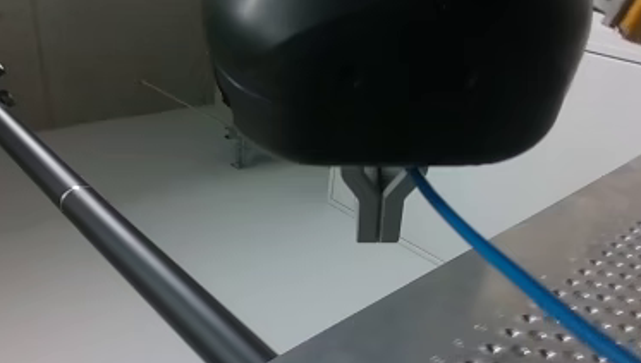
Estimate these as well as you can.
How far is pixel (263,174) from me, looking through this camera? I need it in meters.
About 2.01 m
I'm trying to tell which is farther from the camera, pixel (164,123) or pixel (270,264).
Pixel (164,123)
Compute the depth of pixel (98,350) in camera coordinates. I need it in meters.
About 1.13 m
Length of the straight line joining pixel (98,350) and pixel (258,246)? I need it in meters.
About 0.54 m
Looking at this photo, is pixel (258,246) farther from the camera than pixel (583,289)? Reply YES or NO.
YES
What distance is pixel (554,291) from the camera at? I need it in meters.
About 0.32 m
